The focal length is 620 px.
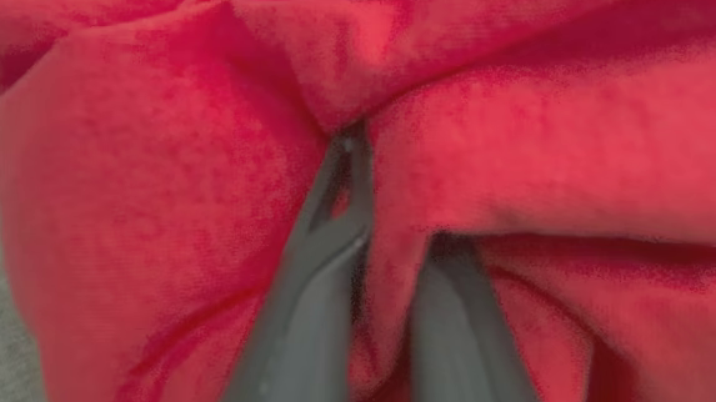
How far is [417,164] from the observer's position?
7.8cm

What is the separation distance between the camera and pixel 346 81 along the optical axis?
84 millimetres

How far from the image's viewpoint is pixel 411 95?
8.3cm

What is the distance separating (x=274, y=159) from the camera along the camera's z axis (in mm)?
93

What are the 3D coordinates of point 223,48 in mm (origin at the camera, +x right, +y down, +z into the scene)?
(-21, -23, 91)

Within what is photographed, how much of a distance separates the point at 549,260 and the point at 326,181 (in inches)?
1.26

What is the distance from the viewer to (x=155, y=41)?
0.093 m

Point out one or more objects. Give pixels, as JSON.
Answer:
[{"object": "red cloth", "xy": [590, 40]}]

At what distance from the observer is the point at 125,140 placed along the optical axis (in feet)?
0.307

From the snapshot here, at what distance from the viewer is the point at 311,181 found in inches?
3.47

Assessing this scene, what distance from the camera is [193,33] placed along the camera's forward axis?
0.092 meters

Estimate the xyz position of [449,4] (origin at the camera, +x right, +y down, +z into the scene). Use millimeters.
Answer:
(12, -27, 80)
